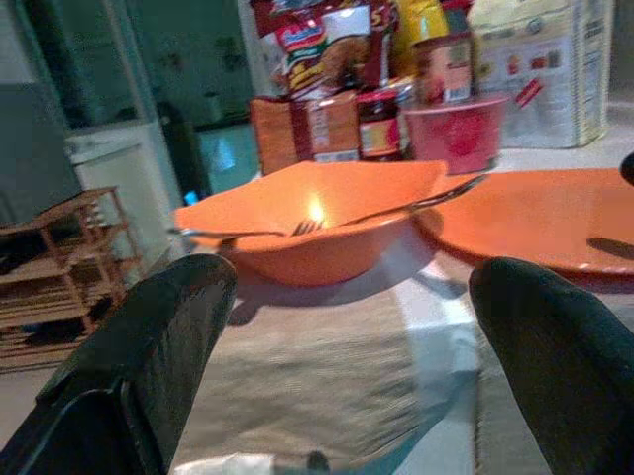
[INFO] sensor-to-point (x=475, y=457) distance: 11.1 in
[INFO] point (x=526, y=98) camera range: 20.8 in
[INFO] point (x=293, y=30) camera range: 22.2 in
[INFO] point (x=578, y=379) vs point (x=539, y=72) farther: point (x=539, y=72)
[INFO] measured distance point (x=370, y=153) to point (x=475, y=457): 15.8 in
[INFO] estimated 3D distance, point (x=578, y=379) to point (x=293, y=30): 23.5 in
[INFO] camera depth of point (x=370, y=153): 22.4 in
